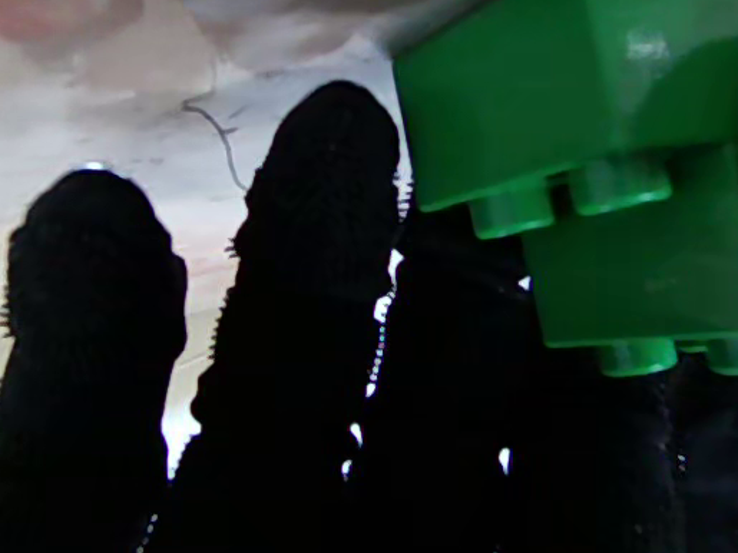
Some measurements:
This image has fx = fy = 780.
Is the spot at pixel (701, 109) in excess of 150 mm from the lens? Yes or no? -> no
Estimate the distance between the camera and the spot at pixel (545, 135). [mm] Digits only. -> 75
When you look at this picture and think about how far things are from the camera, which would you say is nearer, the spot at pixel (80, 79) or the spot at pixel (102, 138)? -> spot at pixel (80, 79)
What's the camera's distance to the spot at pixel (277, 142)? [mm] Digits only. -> 91
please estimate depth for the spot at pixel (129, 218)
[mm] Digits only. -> 96
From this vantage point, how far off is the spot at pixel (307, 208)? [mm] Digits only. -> 88
